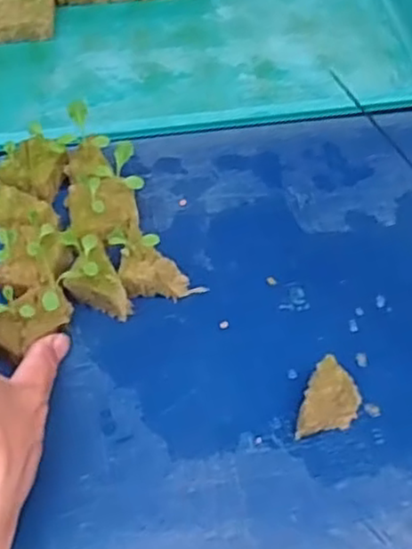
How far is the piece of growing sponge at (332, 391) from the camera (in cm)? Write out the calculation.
Edge pixels: (332, 354), (300, 439)
Physical size ≈ 4.3 cm
Size in pixels = √((332 − 300)² + (439 − 354)²) = 91 px
Focal length ≈ 690 px
Depth = focal length × physical size ÷ size in pixels = 690 × 4.3 ÷ 91 = 32.6 cm
